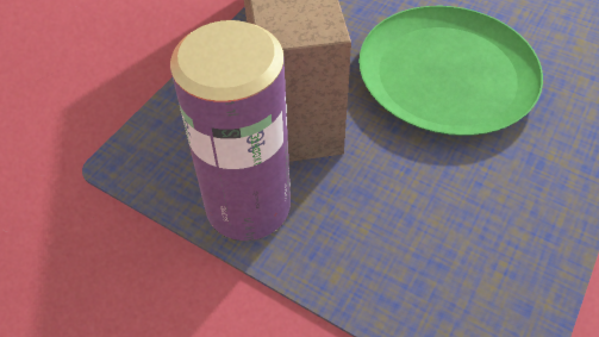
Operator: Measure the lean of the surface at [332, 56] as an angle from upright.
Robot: About 0°.
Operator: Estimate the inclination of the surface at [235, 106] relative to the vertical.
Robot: About 1°.
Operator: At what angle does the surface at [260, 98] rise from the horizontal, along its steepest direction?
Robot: About 89°.
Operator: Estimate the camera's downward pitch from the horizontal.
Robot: About 55°.
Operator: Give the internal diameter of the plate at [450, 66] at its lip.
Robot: About 13cm.
